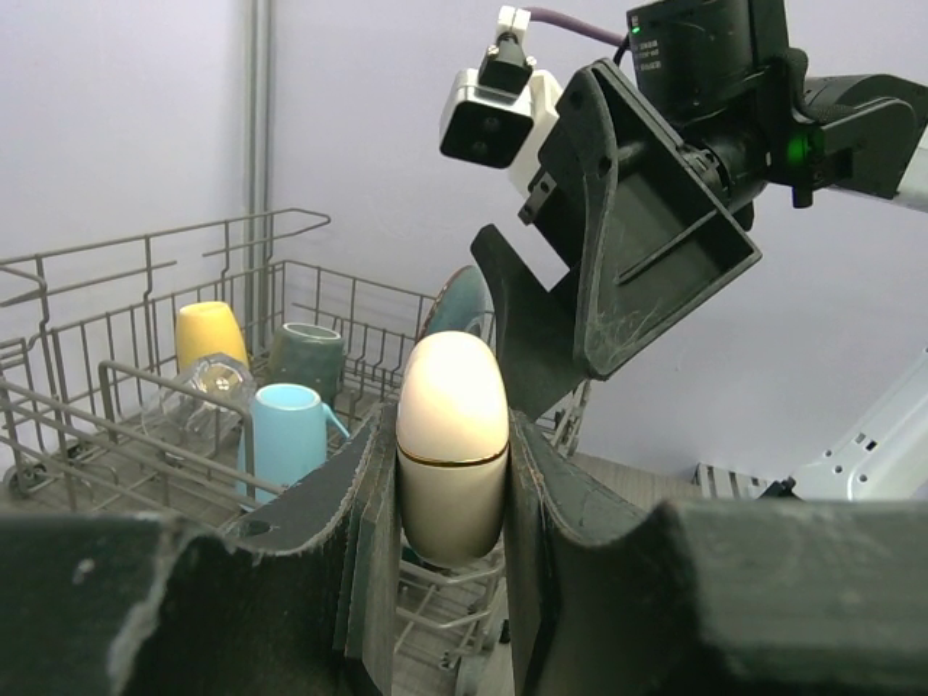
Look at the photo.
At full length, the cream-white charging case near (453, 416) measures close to 47 mm.
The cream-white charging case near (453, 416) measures 21 mm across.
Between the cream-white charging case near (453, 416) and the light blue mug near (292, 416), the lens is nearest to the cream-white charging case.
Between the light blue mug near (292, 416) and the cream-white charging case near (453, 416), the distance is 423 mm.
